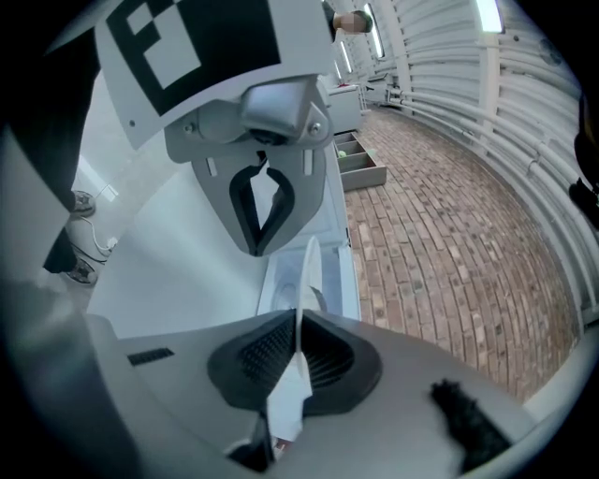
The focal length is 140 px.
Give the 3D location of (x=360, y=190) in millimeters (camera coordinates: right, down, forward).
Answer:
(388, -307, 842)

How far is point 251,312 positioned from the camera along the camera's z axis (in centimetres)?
30.5

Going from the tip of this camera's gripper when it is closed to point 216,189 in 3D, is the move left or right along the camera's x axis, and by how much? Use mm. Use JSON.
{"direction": "left", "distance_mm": 64}

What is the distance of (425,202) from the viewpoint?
24.44 inches

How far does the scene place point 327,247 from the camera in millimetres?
364

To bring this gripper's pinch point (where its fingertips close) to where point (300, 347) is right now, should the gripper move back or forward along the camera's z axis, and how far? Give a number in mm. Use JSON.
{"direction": "back", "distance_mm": 28}

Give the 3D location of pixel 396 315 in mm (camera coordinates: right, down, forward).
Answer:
(344, 278, 412)

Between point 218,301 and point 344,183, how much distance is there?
0.876 meters

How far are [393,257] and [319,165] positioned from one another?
0.596 metres

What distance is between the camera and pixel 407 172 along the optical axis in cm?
80.0

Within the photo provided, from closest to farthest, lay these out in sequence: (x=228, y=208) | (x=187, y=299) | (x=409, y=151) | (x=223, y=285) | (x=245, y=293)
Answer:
(x=228, y=208)
(x=187, y=299)
(x=223, y=285)
(x=245, y=293)
(x=409, y=151)

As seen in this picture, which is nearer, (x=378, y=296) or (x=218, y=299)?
(x=218, y=299)

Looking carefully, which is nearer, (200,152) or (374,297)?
(200,152)

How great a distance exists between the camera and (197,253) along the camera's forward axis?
8.39 inches

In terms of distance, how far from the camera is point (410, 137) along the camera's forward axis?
1091 mm

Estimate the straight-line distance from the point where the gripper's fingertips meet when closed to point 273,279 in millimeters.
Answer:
261

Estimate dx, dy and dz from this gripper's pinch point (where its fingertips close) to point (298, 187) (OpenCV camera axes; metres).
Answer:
(0.005, -0.093, 0.002)

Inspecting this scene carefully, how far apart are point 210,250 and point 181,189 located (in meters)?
0.121

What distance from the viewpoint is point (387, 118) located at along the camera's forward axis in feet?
5.379

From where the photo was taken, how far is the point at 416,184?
28.05 inches

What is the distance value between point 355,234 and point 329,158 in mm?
520

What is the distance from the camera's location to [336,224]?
12.32 inches

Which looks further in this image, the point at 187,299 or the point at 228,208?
the point at 187,299

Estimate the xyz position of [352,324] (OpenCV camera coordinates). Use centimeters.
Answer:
(2.5, 4.2, 6.1)

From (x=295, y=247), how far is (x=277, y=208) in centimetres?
26.3

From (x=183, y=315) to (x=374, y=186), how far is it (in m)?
1.035

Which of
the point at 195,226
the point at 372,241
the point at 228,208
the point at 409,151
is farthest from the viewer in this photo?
the point at 409,151
